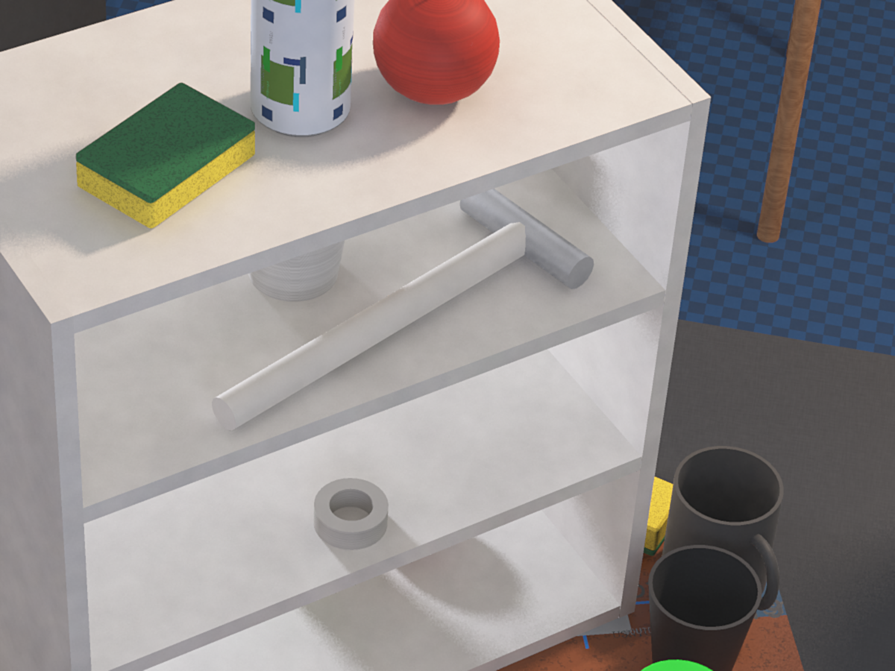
The sponge at (165, 154) has a depth from the camera of 5.8 feet.
The distance separating the mug at (732, 499) and the cup at (702, 606) is roughly 0.4 feet.
Of the hammer at (412, 303) and the mug at (732, 499), the one farther from the camera is the mug.
The cup at (702, 606) has a depth from the camera of 7.2 feet.
